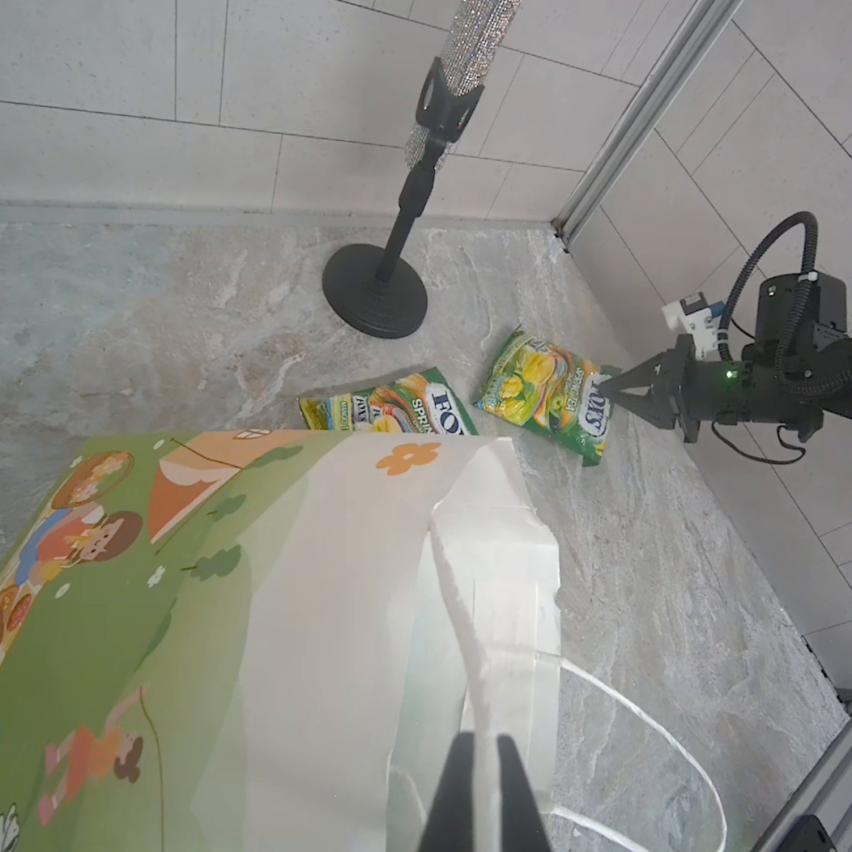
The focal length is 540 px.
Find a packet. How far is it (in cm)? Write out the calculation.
Location: (541, 394)
Edges: (490, 371), (609, 421)
Size in the image = sqrt((609 - 490)**2 + (421 - 371)**2) = 129 px
Physical size ~ 14.5 cm
Depth = focal length * physical size / size in the image = 540 * 14.5 / 129 = 60.7 cm
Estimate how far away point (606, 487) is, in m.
0.595
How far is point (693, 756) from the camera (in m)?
0.489
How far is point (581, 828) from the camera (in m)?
0.415
